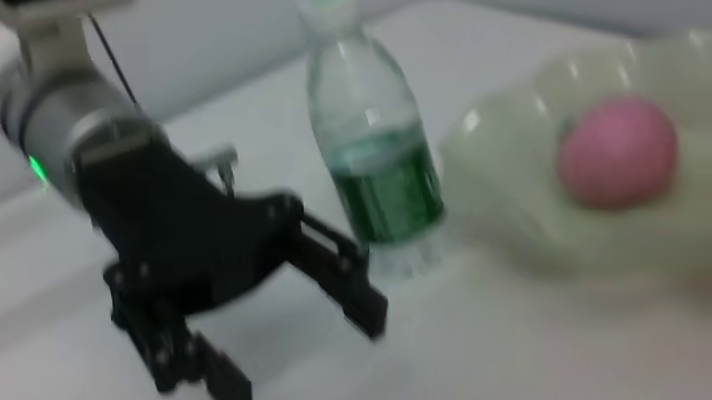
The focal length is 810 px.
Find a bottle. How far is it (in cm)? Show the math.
Position in the image: (366, 115)
Endpoints: (320, 148), (419, 115)
Apparent span = sqrt((419 - 320)^2 + (148 - 115)^2) = 104 px
True span ≈ 5.8 cm
Distance = focal length * true span / apparent span = 810 * 5.8 / 104 = 45.2 cm
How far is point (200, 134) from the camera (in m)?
0.803
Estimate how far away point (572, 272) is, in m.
0.440
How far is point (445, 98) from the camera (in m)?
0.680
